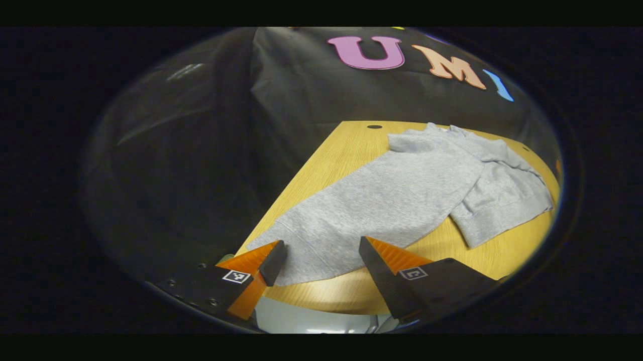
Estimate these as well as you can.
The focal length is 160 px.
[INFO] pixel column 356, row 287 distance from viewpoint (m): 0.10
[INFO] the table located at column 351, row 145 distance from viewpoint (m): 0.35
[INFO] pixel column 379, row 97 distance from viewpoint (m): 0.54
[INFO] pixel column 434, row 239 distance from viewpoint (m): 0.12
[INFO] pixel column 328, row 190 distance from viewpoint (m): 0.20
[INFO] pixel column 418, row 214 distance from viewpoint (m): 0.15
